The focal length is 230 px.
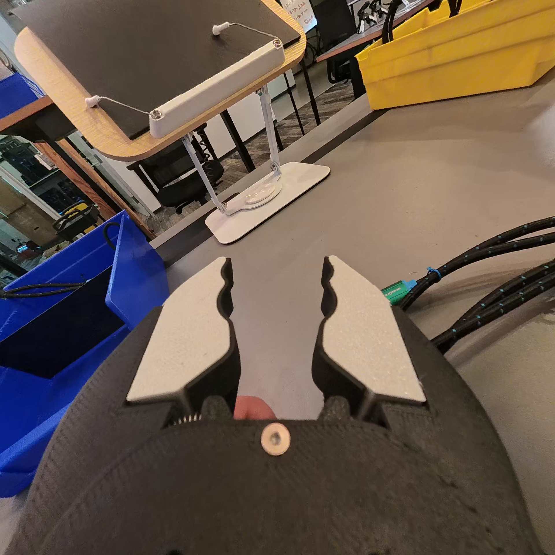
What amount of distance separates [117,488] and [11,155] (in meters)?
5.493

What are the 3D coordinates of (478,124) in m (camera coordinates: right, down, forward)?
(0.265, -0.202, 0.307)

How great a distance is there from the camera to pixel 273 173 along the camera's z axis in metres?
0.491

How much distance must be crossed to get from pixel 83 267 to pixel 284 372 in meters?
0.391

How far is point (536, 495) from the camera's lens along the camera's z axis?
100mm

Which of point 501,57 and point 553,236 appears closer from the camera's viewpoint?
point 553,236

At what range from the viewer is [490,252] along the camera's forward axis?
0.154 meters

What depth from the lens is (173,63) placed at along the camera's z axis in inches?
11.95

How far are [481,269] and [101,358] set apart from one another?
0.412m

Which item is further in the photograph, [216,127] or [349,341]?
[216,127]

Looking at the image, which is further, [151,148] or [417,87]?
[417,87]

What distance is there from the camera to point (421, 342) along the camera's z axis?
7.5 centimetres

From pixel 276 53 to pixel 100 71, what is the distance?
0.734ft

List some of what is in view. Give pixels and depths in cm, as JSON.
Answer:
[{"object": "smooth grey table", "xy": [420, 195], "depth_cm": 26.0}, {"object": "rounded wooden board", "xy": [75, 90], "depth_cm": 28.3}, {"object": "white hinged stand", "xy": [267, 198], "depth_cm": 40.8}, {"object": "yellow bin", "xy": [450, 69], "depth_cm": 36.0}, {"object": "glossy blue bin", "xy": [75, 300], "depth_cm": 27.8}]

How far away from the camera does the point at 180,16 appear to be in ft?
1.053

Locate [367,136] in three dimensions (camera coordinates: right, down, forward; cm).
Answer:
(16.8, -26.3, 43.4)

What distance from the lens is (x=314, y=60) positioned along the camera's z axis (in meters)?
4.466

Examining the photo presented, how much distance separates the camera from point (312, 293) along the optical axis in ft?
0.752
